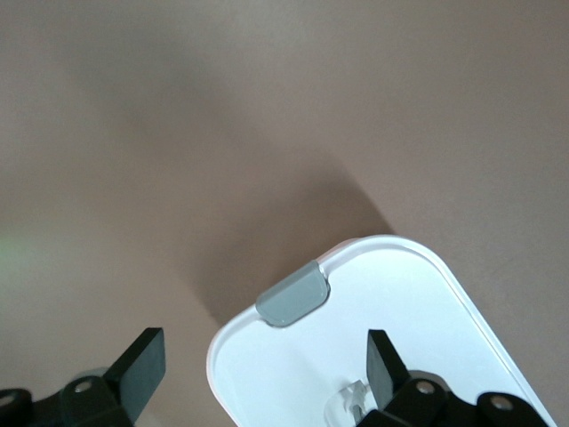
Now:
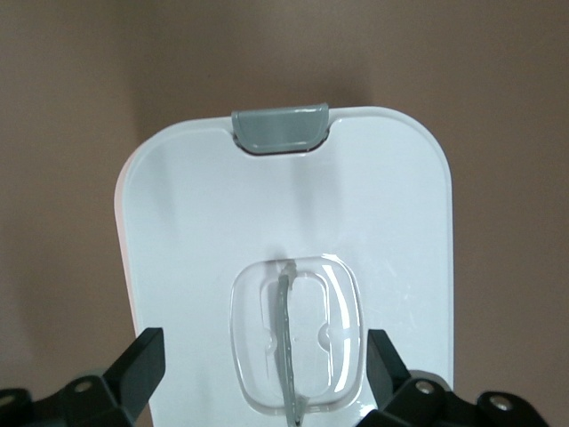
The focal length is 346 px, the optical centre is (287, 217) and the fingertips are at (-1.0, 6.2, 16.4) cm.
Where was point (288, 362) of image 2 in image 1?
out of view
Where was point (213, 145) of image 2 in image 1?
[256, 335]
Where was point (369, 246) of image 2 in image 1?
[408, 345]
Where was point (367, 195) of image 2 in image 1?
[384, 311]
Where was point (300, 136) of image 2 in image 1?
[310, 299]
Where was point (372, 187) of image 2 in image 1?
[385, 303]
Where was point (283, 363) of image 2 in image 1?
out of view
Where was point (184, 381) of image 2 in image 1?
out of view
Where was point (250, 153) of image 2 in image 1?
[283, 326]
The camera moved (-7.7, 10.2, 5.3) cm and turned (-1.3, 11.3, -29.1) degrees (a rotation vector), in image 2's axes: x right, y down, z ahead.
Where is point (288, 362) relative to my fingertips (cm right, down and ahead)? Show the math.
In image 1: out of view, so can't triangulate
Depth by eye ≈ 26.2 cm
Right of the camera = (x − centre x) × depth ÷ focal length = (288 − 287) × 26.2 ÷ 346 = 0.1 cm
Down from the camera = (y − centre y) × depth ÷ focal length = (362 − 217) × 26.2 ÷ 346 = 11.0 cm
From the fingertips = (right, down, depth) − fingertips = (0.1, 11.0, 26.2) − (-1.0, 6.2, 16.4) = (1.1, 4.8, 9.8) cm
Between the fingers? no
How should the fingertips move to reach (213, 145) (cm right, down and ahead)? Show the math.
In image 1: (256, 335)
Lens distortion: small
Corrected for the turn = (256, 335) rotated by (1.3, -11.3, 29.1) degrees = (133, 284)
Disparity in y = 284 − 145 = 139 px
Pixels from centre = 284 − 217 = 67 px
Depth = (focal length × move down − pixels from centre × move ahead) ÷ disparity = (346 × 10.2 − 67 × 5.3) ÷ 139 = (3529.2 − 355.1) ÷ 139 = 3174.1 ÷ 139 = 22.8 cm
Right of the camera = (x − centre x) × depth ÷ focal length = (213 − 287) × 22.8 ÷ 346 = -4.9 cm
Down from the camera = (y − centre y) × depth ÷ focal length = (145 − 217) × 22.8 ÷ 346 = -4.7 cm
From the fingertips = (right, down, depth) − fingertips = (-4.9, -4.7, 22.8) − (-1.0, 6.2, 16.4) = (-3.9, -10.9, 6.4) cm
Between the fingers? no
